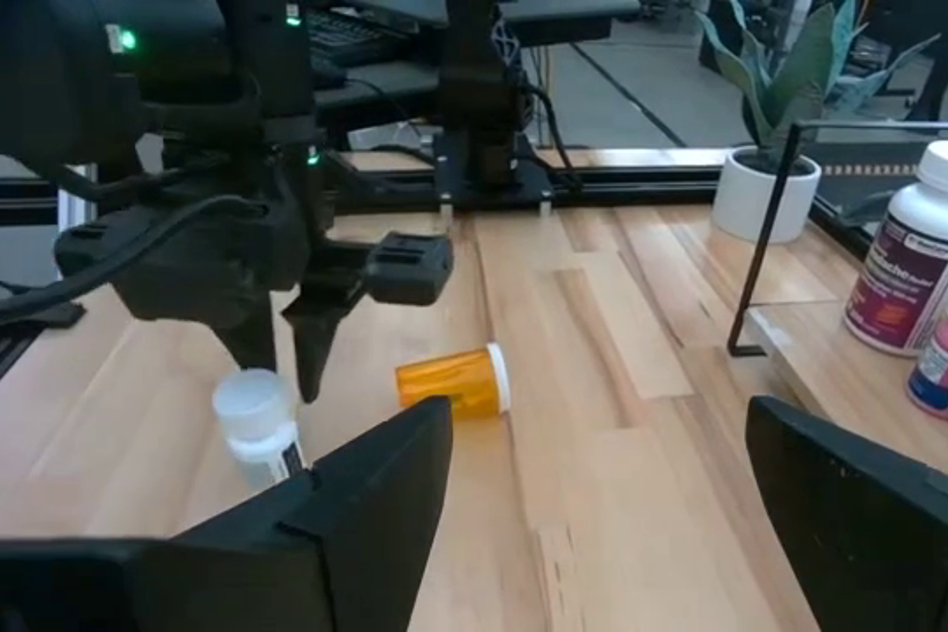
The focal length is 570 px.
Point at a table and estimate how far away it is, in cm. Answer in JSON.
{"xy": [171, 466], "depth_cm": 33.1}
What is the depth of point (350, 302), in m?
0.295
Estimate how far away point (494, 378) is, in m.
0.358
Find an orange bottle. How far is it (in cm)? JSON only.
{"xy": [455, 383], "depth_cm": 35.9}
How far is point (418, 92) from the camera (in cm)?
77.4
